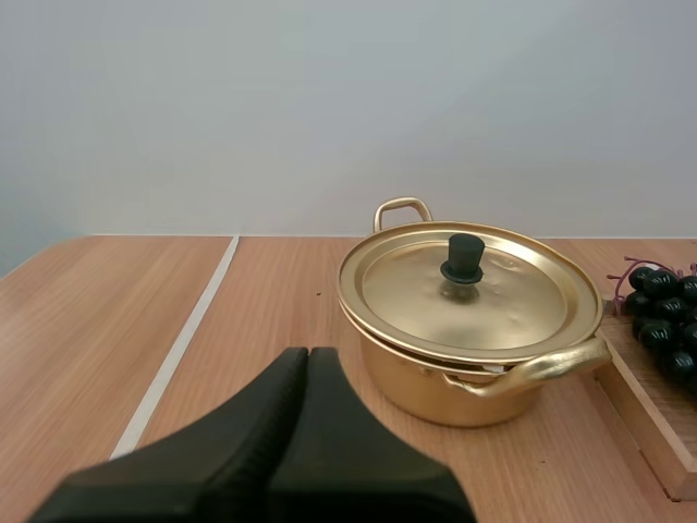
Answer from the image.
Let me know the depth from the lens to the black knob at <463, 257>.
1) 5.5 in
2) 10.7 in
2

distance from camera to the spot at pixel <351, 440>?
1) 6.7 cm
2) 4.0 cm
1

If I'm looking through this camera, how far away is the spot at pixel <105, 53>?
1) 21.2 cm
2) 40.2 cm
2

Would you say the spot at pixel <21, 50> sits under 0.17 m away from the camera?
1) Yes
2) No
2

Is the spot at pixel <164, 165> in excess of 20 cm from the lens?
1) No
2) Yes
2

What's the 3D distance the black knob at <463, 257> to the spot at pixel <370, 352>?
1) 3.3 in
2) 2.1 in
1

